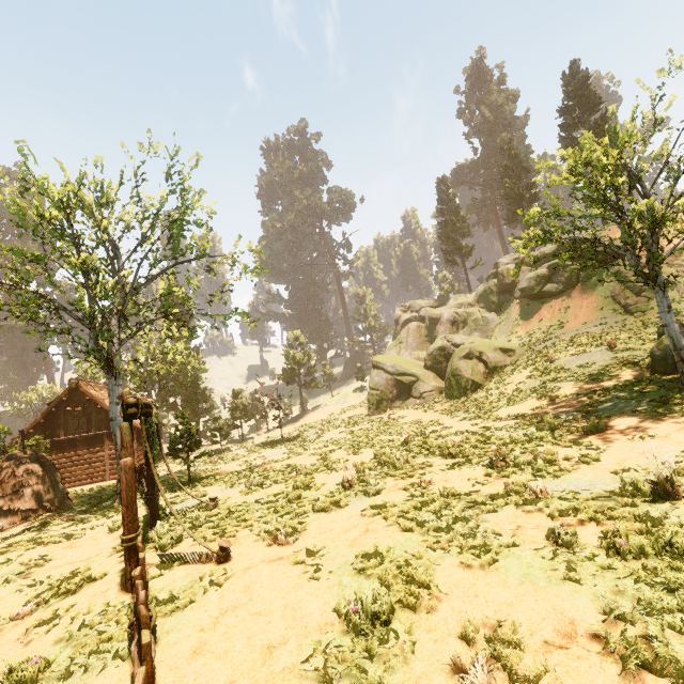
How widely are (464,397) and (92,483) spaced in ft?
92.0

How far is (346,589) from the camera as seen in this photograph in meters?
5.55

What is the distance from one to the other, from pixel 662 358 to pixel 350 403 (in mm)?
33426

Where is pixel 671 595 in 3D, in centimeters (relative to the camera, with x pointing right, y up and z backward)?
(388, -298, -402)

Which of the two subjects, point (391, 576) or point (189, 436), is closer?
point (391, 576)

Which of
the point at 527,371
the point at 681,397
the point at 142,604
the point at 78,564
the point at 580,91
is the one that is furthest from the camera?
the point at 580,91

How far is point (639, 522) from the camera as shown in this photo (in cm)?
561

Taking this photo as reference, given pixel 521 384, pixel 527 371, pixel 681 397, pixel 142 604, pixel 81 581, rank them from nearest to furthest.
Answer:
pixel 142 604 < pixel 81 581 < pixel 681 397 < pixel 521 384 < pixel 527 371

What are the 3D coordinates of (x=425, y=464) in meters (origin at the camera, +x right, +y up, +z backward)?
(2.75, -4.01, -11.22)

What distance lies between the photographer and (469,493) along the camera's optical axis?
26.4 ft

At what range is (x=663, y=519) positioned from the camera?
218 inches

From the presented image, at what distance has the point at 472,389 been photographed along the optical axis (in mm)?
23750

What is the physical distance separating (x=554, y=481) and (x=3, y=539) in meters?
17.0

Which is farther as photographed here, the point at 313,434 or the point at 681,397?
the point at 313,434

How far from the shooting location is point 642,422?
1043cm

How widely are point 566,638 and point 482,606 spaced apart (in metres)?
1.03

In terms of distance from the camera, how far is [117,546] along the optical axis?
8711 millimetres

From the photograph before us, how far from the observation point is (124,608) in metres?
6.02

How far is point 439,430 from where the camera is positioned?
16625mm

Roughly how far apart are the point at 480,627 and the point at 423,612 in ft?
2.59

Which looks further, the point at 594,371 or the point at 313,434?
the point at 313,434

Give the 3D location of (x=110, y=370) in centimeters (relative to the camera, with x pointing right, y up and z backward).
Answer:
(-1064, -130, -1573)

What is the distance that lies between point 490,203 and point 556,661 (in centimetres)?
6635
